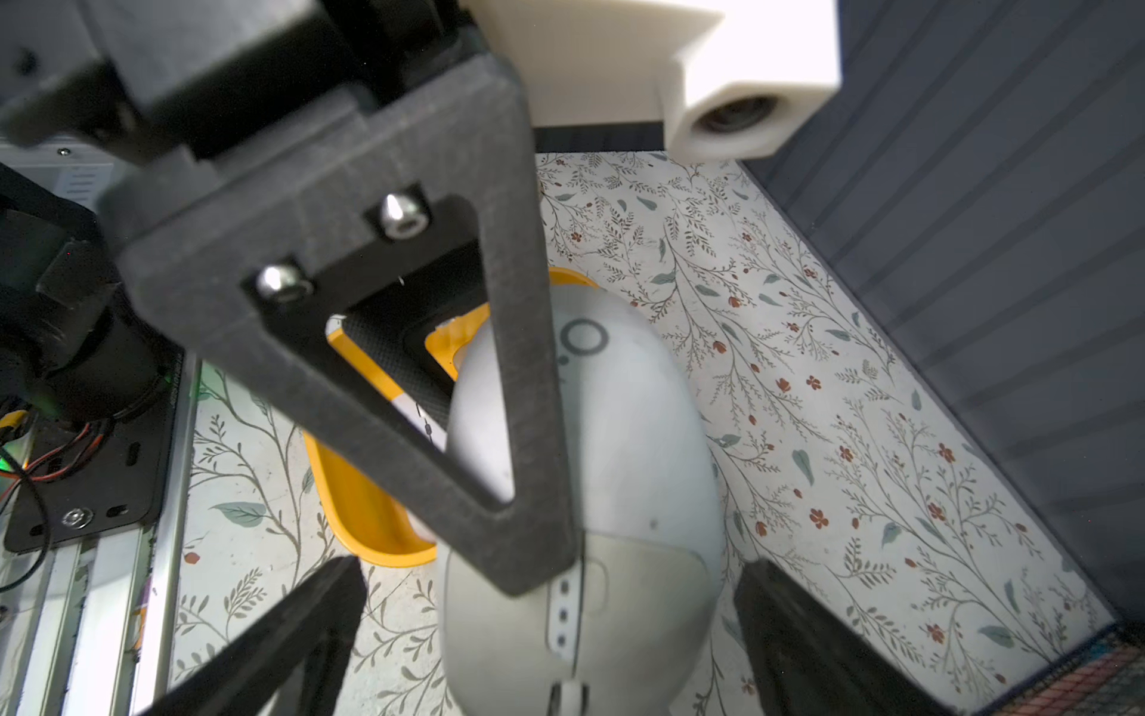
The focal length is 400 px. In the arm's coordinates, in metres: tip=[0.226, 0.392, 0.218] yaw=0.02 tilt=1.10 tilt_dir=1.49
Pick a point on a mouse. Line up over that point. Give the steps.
Mouse: pixel (619, 497)
Spot straight below the gripper: (558, 580)
Offset right in the image ~ 0.006 m
Offset up in the image ~ 0.010 m
Image right, in the arm's axes = (cos(yaw), sin(yaw)) = (cos(0.02), sin(0.02)) = (1.000, 0.020)
Image up, in the arm's axes = (-sin(yaw), cos(yaw)) = (-0.020, 1.000)
Move = offset right * image right + offset up * image up = 0.006 * (1.000, 0.020) + 0.010 * (-0.020, 1.000) = (0.006, 0.010) m
Target = tip + move = (0.226, 0.392) + (0.006, 0.010) = (0.232, 0.402) m
Length of the move = sqrt(0.006**2 + 0.010**2) = 0.012 m
Lined up before the move (within 0.02 m)? 0.012 < 0.02, so yes
